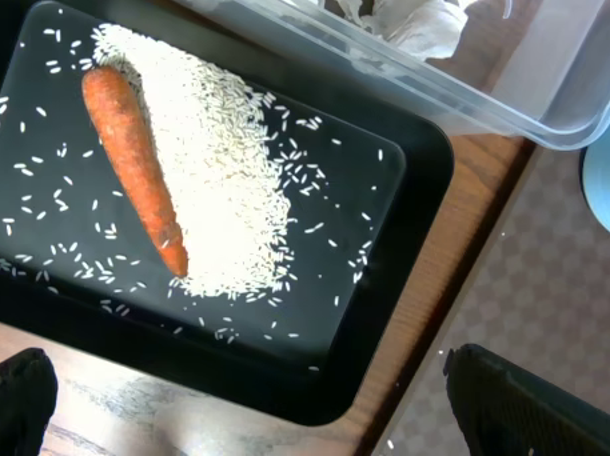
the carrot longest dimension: 13 cm
